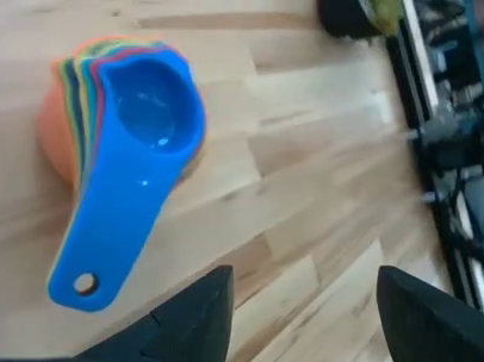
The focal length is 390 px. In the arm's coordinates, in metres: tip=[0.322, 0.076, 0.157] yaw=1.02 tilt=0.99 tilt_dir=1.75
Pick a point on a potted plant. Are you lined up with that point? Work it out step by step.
Potted plant: at (348, 25)
Where the gripper would land, going straight down: (124, 296)
Gap right in the picture ≈ 0.253 m
Gap up in the picture ≈ 0.318 m
Picture right, in the arm's axes = (cos(yaw), sin(yaw)) = (cos(1.02), sin(1.02)) = (0.523, 0.852)
Picture up, in the arm's axes = (-sin(yaw), cos(yaw)) = (-0.852, 0.523)
Move = gap right · picture right + gap up · picture up = 0.253 · (0.523, 0.852) + 0.318 · (-0.852, 0.523) = (-0.139, 0.382) m
Target = tip + move = (0.322, 0.076) + (-0.139, 0.382) = (0.183, 0.458) m
Distance to move = √((-0.139)² + 0.382²) = 0.407 m
Lined up (within 0.02 m)? 0.407 ≥ 0.02, so no
